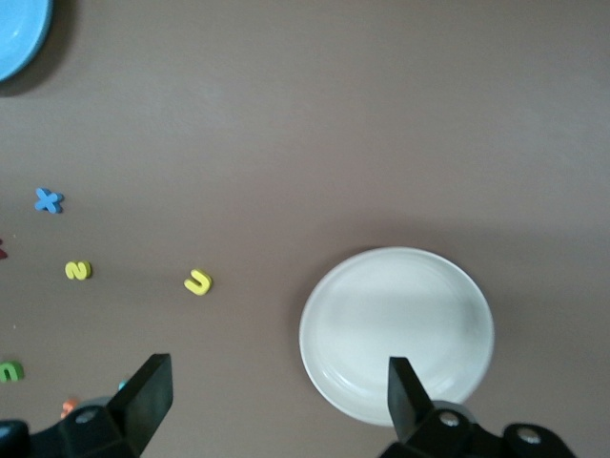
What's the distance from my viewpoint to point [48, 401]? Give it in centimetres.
45.4 cm or so.
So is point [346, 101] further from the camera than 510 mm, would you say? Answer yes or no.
no
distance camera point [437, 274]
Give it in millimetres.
That's 380 mm.
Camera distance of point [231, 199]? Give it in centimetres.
39.2 cm.
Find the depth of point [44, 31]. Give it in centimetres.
Depth: 36.1 cm.
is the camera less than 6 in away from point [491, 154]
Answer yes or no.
no
